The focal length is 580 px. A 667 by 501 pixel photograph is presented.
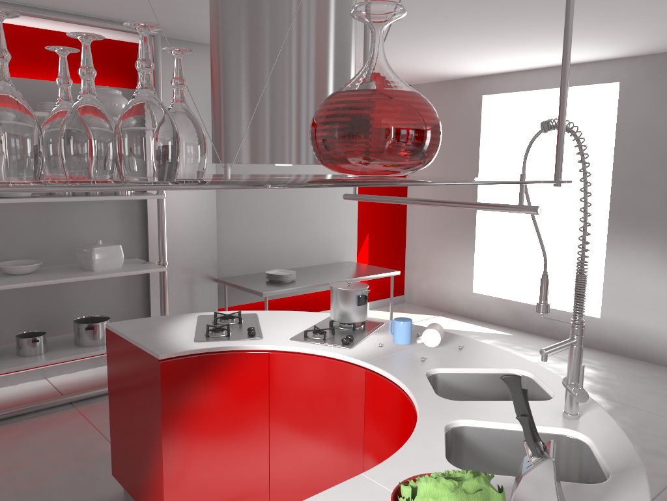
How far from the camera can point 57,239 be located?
13.5 ft

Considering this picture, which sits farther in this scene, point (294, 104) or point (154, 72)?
point (154, 72)

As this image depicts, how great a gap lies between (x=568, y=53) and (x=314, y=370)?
1.83 m

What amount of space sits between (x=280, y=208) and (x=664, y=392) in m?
3.47

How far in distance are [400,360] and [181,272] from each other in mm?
2842

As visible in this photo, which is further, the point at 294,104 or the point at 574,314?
the point at 294,104

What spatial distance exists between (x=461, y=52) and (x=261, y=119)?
3.07 meters

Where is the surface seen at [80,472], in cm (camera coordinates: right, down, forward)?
(-136, 119, 311)

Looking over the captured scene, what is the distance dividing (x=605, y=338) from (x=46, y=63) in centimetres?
518

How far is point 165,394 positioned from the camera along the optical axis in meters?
2.38

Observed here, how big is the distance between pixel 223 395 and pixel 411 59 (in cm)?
375

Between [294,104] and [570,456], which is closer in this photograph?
[570,456]

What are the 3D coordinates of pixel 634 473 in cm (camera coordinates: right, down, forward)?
(77, 57, 147)

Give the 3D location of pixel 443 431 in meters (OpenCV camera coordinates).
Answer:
(0.32, 0.53, 1.70)

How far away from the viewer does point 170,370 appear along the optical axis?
93.7 inches

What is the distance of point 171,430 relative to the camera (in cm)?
241

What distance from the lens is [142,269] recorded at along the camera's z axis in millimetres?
4011

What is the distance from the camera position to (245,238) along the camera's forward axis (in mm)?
5163

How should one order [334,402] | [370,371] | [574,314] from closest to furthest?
1. [574,314]
2. [370,371]
3. [334,402]

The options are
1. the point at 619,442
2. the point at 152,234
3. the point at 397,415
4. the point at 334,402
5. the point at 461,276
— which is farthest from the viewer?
the point at 461,276

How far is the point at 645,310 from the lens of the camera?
4998 mm

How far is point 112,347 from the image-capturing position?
2749 millimetres

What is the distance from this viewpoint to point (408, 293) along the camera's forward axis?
707cm
